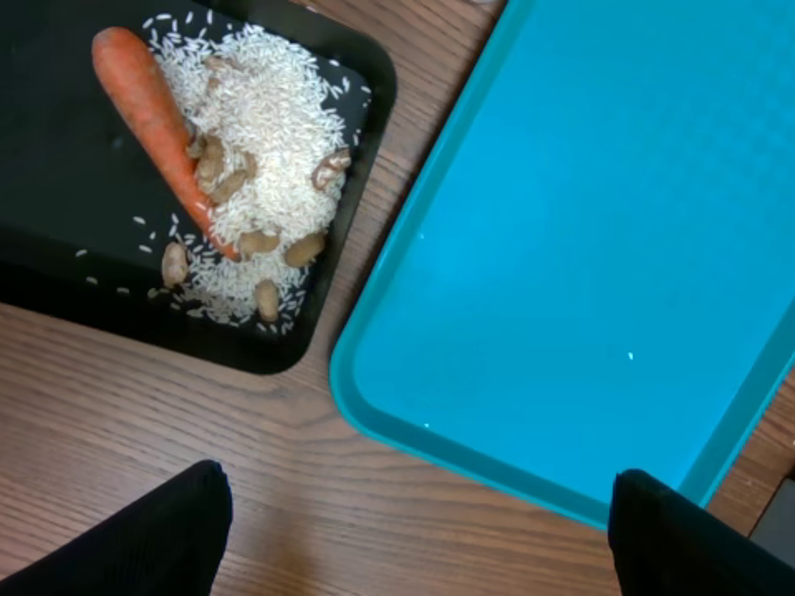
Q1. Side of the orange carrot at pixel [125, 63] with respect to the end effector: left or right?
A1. left

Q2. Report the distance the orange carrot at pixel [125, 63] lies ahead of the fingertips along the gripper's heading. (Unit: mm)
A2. 214

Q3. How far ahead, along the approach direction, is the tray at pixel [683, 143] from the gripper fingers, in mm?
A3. 286

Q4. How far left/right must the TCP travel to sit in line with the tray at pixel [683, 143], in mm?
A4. right: 169

